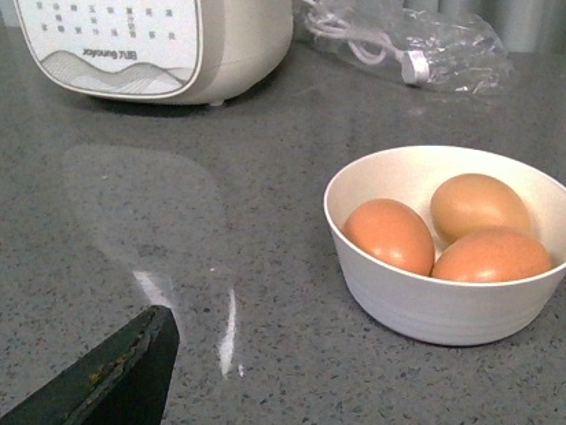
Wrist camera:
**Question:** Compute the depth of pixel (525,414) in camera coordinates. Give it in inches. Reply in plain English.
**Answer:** The image puts pixel (525,414) at a depth of 7.9 in.

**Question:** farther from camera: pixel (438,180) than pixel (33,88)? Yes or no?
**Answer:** No

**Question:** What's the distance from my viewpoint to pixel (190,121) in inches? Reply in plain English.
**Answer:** The distance between the lens and pixel (190,121) is 17.7 in.

